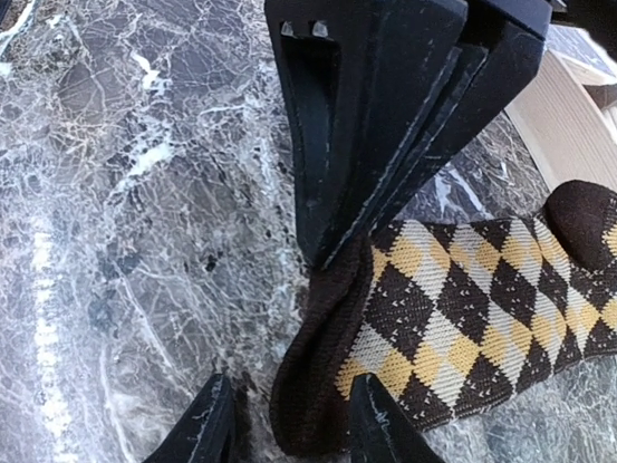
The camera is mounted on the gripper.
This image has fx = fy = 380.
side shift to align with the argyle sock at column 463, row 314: right by 6 centimetres
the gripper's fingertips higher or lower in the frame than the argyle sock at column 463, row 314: lower
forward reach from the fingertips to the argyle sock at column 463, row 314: 3 centimetres
